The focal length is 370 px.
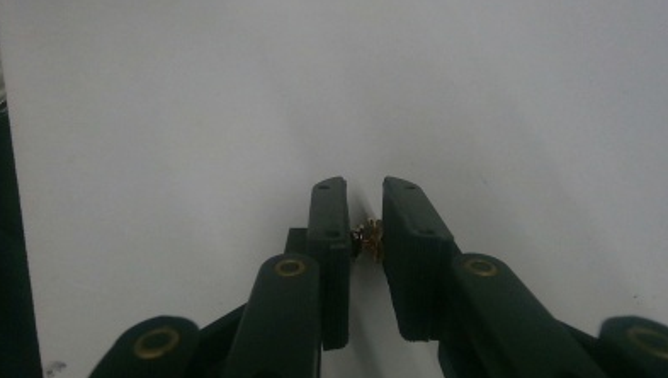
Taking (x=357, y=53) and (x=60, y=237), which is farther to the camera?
(x=357, y=53)

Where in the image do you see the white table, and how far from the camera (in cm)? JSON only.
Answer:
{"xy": [177, 108], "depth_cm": 12.4}

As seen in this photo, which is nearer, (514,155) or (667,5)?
(514,155)

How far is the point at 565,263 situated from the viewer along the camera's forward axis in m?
0.12

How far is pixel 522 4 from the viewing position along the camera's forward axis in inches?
5.70

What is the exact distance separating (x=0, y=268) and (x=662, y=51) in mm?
286

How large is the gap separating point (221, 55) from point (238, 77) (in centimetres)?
1.1

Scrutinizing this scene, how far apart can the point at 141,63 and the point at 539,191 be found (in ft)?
0.47

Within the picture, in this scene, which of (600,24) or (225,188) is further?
(600,24)

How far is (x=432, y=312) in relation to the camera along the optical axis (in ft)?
0.25

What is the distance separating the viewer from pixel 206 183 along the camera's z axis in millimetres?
116

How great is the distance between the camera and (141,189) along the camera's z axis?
0.12 meters

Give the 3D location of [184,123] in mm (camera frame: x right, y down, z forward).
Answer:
(-50, -22, 122)

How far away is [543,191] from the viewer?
122 mm

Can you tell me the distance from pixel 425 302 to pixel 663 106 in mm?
126

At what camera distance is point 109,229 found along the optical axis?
0.11 m

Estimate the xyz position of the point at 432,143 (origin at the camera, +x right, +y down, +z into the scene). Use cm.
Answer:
(3.3, -1.5, 12.5)

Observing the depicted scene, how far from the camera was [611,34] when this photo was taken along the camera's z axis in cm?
14.2
